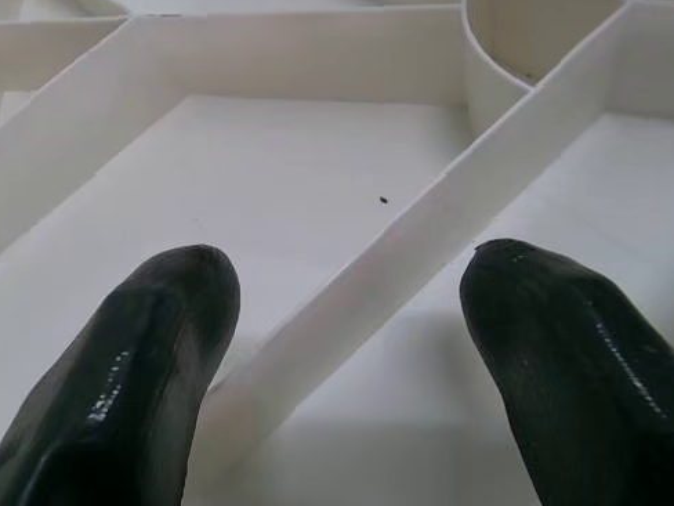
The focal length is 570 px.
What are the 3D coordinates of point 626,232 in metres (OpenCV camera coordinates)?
(0.059, -0.004, 0.117)

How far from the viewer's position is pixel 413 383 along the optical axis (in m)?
0.12

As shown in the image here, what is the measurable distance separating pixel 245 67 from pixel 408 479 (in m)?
0.12

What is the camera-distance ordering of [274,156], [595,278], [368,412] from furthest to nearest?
1. [274,156]
2. [368,412]
3. [595,278]

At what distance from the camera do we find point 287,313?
11.8 cm

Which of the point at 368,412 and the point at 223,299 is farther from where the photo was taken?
the point at 368,412

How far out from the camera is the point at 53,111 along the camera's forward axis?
0.16m

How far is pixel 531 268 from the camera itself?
0.08 m

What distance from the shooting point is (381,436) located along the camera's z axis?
0.376 ft

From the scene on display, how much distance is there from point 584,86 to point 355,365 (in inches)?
3.20

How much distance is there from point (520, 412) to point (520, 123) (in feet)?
0.22

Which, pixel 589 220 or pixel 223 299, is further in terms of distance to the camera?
pixel 589 220

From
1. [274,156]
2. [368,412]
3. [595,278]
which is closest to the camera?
[595,278]

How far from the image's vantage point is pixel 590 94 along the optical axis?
5.08 inches

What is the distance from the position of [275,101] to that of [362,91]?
0.03 m

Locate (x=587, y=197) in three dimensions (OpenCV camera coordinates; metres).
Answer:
(0.053, -0.012, 0.121)

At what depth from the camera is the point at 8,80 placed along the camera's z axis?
194 millimetres

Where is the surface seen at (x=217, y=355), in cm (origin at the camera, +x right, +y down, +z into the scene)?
(-1.9, 1.6, 8.8)

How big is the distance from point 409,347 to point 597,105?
70 mm

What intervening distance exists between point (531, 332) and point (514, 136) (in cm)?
5.9

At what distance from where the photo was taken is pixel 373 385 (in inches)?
4.64

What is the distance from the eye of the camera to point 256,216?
145 mm

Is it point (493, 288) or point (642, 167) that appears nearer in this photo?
point (493, 288)
